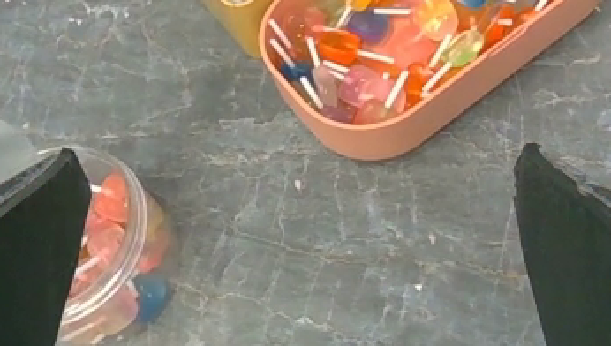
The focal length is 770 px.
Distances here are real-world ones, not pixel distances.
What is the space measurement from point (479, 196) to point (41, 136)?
0.807ft

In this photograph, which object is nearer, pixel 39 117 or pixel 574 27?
pixel 574 27

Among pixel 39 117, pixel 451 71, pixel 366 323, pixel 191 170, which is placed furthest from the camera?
pixel 39 117

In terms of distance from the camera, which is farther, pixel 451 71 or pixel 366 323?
pixel 451 71

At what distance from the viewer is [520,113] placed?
386 millimetres

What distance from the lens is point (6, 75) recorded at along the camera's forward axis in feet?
1.520

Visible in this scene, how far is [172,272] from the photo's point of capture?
0.385 metres

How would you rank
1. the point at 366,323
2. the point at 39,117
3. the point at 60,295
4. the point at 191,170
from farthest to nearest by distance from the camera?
1. the point at 39,117
2. the point at 191,170
3. the point at 366,323
4. the point at 60,295

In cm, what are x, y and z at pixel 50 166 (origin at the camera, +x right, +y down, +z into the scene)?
(-4.4, -0.1, 13.3)

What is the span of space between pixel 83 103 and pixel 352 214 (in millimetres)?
174

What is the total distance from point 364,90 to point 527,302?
122mm

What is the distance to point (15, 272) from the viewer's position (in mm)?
116

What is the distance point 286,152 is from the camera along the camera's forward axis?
1.320 ft

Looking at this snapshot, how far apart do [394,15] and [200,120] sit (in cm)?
12.1

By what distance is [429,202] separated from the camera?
14.81 inches

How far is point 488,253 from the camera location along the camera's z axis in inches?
14.17

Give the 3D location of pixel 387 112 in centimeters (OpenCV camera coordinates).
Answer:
(4.0, -3.0, 36.8)

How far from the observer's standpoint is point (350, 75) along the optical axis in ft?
1.259

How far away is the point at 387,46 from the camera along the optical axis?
39.7cm

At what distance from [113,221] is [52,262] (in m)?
0.212

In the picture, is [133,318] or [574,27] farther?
[574,27]

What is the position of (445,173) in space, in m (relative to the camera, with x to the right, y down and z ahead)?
(0.070, 0.000, 0.380)

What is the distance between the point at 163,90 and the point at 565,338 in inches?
13.44
